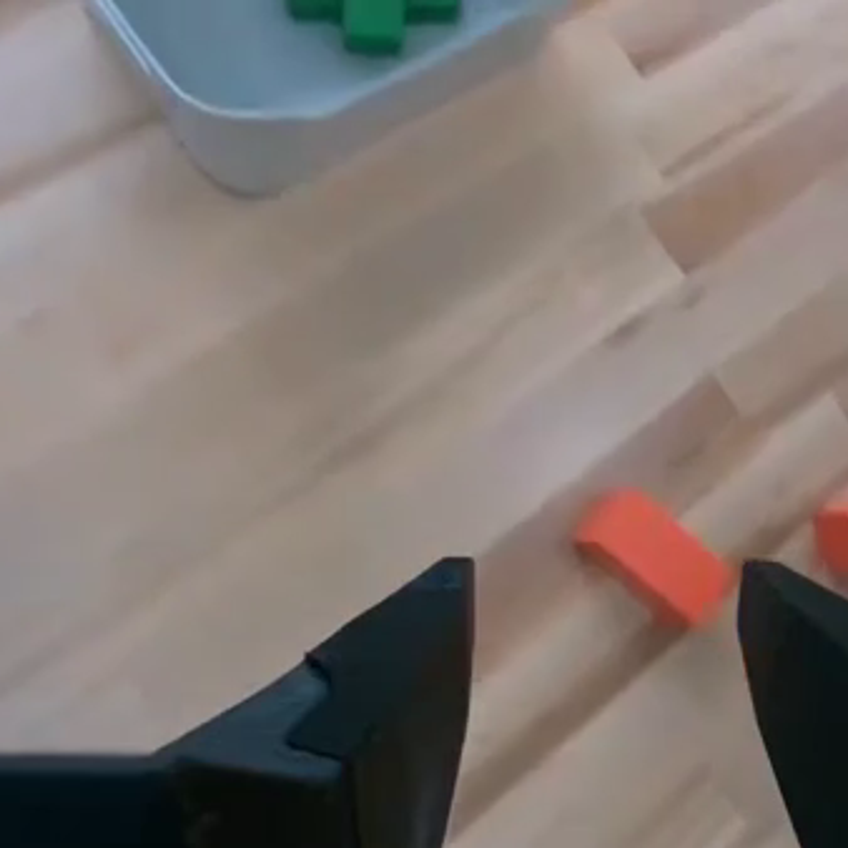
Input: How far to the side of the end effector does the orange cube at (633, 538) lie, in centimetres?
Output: right 2.5 cm
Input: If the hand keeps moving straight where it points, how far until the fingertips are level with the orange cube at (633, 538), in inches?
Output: 8.3 in
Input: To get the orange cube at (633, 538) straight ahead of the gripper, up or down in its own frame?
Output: down
